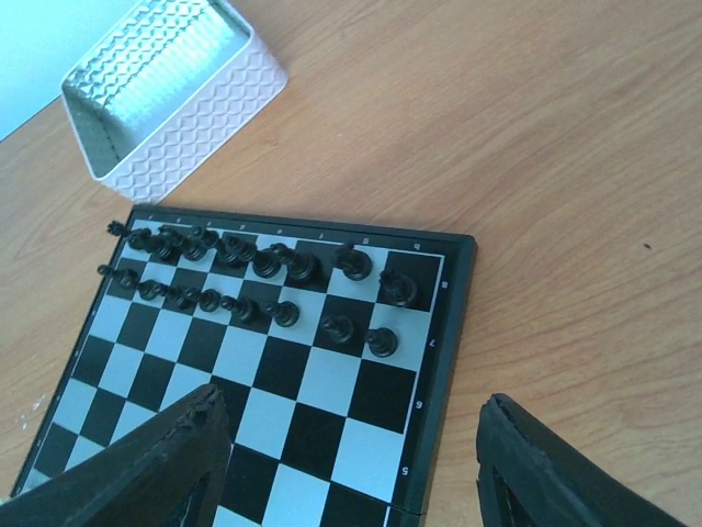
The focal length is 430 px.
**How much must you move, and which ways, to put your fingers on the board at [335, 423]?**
Left: 1.1 cm / down: 10.8 cm / forward: 9.1 cm.

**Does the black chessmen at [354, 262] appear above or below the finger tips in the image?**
Above.

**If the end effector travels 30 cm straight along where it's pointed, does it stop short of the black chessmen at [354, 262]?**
No.

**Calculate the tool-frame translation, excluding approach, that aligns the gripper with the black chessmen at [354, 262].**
Left: 0.1 cm / down: 3.8 cm.

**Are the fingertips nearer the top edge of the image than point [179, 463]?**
Yes.

